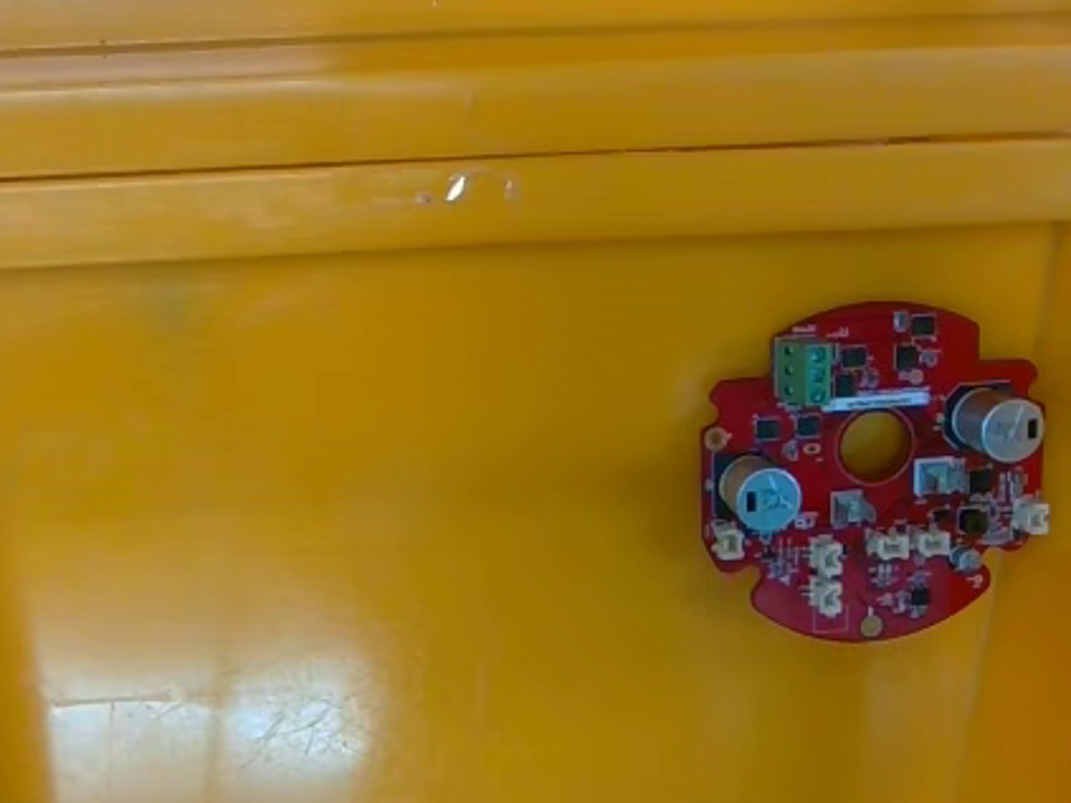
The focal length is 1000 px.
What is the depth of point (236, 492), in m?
0.26
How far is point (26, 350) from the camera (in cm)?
24.4
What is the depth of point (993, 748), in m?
0.29
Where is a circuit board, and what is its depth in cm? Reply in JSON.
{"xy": [872, 469], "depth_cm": 26.0}
